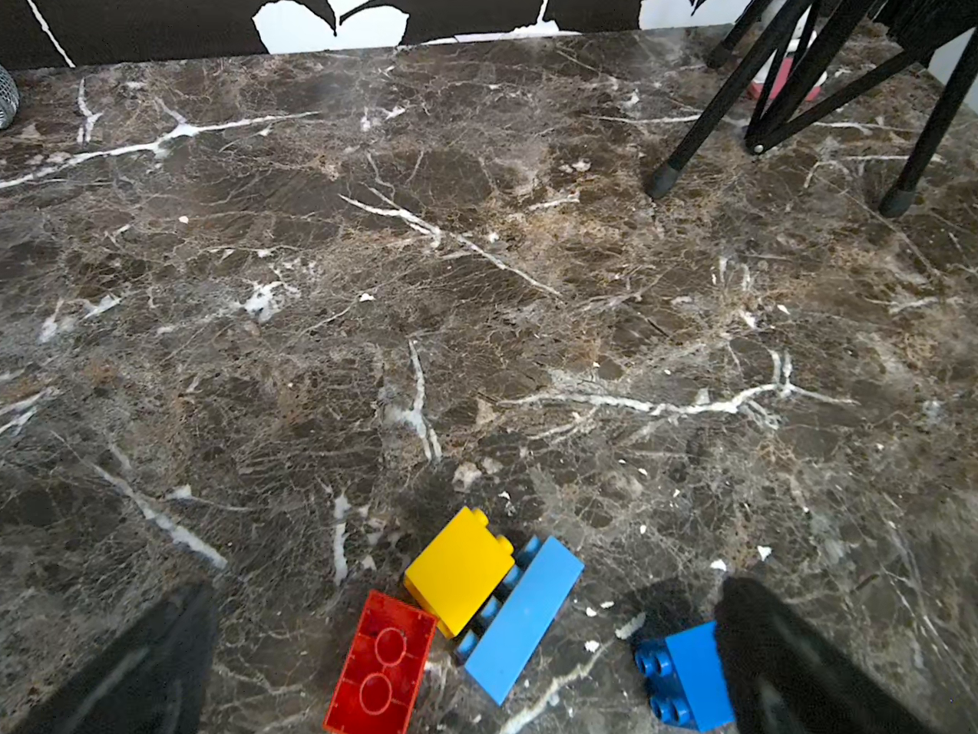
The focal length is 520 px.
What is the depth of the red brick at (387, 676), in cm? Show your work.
Physical span ≈ 3.2 cm
Edge pixels: (344, 662), (419, 687)
Apparent span = √((419 - 344)² + (687 - 662)²) = 79 px
Depth = focal length · physical span / apparent span = 520 · 3.2 / 79 = 21.1 cm
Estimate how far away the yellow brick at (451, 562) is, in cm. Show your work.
Physical span ≈ 3.2 cm
Edge pixels: (430, 543), (488, 596)
Apparent span = √((488 - 430)² + (596 - 543)²) = 79 px
Depth = focal length · physical span / apparent span = 520 · 3.2 / 79 = 21.1 cm
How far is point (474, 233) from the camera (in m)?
0.37
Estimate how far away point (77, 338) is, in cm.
29.6
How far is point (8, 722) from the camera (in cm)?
20.7
